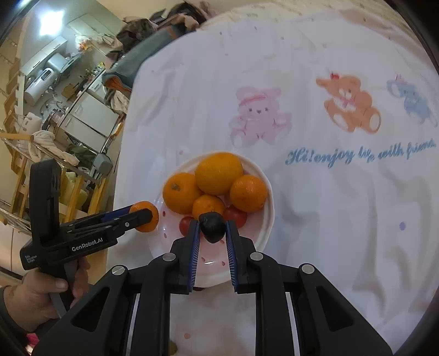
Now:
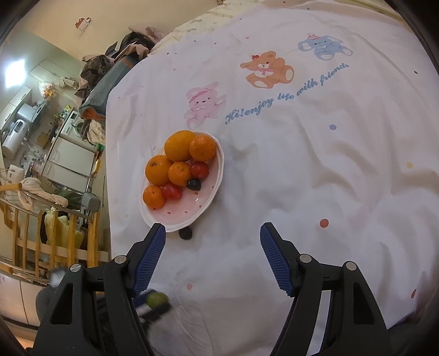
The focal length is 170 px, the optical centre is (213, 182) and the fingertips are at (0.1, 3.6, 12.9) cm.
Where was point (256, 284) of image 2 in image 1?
out of view
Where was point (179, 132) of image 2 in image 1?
[221, 155]
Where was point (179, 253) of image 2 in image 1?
[187, 299]
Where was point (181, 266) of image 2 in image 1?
[184, 313]
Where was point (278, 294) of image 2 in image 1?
out of view
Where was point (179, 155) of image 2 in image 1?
[214, 190]
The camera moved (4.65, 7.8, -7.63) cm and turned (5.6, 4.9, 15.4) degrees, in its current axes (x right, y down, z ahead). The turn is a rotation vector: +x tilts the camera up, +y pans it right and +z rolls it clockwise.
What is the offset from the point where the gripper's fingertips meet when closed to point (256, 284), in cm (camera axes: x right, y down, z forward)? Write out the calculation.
Match in image 1: out of view, so can't triangulate
Estimated depth: about 16.6 cm
Right of the camera: about 5.0 cm
Down from the camera: about 11.9 cm
From the fingertips = (right, down, depth) - fingertips = (5.0, 11.9, 16.6) - (0.1, 3.6, 12.9) = (4.9, 8.3, 3.7) cm
Is that point where the fingertips would close? no
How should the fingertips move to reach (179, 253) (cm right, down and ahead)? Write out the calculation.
Match in image 1: (187, 299)
Lens distortion: too large to triangulate
Estimated depth: about 25.7 cm
Right of the camera: about -5.5 cm
Down from the camera: about 11.7 cm
From the fingertips = (right, down, depth) - fingertips = (-5.5, 11.7, 25.7) - (0.1, 3.6, 12.9) = (-5.6, 8.1, 12.8) cm
Is that point where the fingertips would close? no
